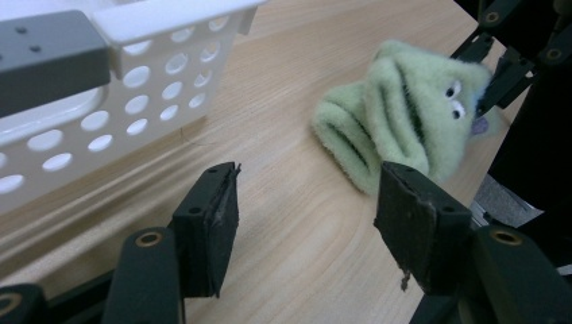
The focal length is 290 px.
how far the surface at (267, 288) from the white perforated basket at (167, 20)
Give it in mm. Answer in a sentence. The distance separating the surface at (267, 288) and the white perforated basket at (167, 20) is roughly 110 millimeters.
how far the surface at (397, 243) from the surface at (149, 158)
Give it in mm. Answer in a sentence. The distance separating the surface at (397, 243) and the surface at (149, 158) is roughly 113 millimeters.
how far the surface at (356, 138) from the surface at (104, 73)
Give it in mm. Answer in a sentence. The distance separating the surface at (356, 138) and the surface at (104, 73) is roughly 131 millimeters.
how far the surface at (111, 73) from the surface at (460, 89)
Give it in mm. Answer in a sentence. The distance separating the surface at (111, 73) and the surface at (460, 89) is roughly 149 millimeters.
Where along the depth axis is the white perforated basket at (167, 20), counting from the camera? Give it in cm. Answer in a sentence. The range from the camera to the white perforated basket at (167, 20) is 7.2 centimeters.
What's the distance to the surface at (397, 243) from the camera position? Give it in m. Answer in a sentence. Looking through the camera, the surface at (397, 243) is about 0.087 meters away.
